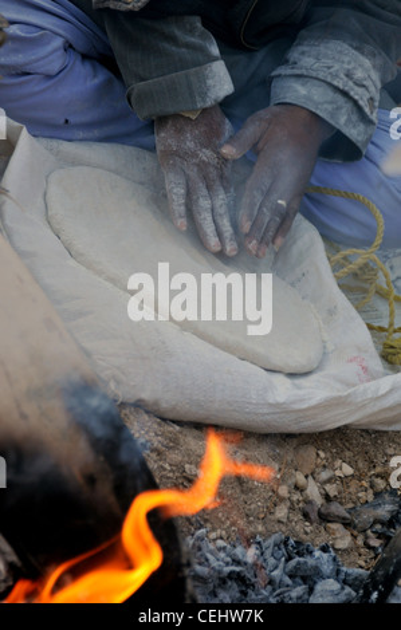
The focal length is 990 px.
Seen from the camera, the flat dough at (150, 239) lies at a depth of 116.8 centimeters.
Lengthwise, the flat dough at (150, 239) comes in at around 38.0 centimeters.
